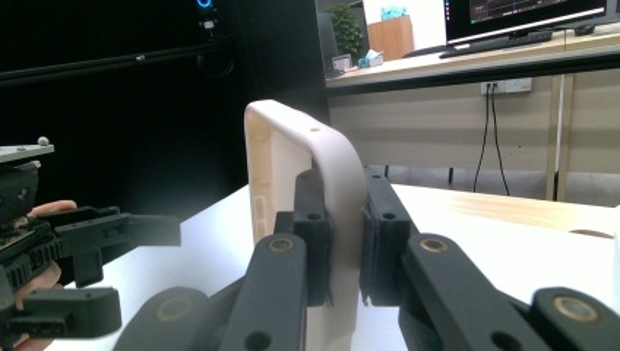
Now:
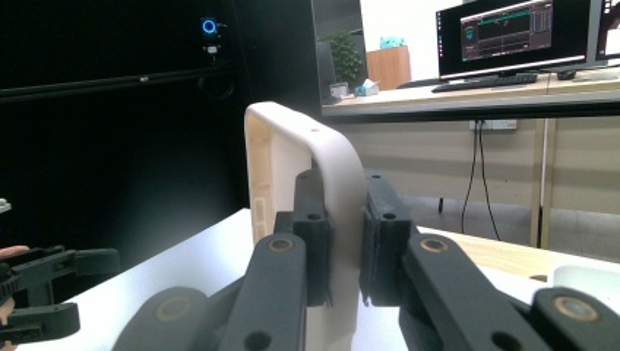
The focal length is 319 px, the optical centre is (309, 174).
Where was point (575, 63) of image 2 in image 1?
[593, 17]
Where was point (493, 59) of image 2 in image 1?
[504, 19]
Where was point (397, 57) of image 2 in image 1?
[399, 28]
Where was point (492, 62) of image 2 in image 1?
[502, 22]
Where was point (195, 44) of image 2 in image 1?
[191, 19]
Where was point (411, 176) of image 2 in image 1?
[420, 147]
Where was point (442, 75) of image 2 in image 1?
[449, 40]
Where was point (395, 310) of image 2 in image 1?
hidden
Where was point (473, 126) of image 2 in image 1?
[484, 91]
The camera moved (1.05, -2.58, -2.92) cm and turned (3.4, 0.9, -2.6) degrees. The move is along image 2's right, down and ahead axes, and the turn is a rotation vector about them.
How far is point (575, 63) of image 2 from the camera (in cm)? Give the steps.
In image 1: (593, 17)
Lens distortion: small
With the camera's turn undone = (593, 17) rotated by (-3.4, -0.9, 2.6) degrees = (583, 54)
Parallax in y = 54 - 63 = -9 px, too small to triangulate
Depth by eye ≈ 134.0 cm
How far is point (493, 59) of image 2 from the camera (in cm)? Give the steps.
In image 1: (504, 19)
Lens distortion: small
With the camera's turn undone = (504, 19) rotated by (-3.4, -0.9, 2.6) degrees = (498, 52)
Parallax in y = 52 - 59 = -7 px, too small to triangulate
Depth by eye ≈ 153.4 cm
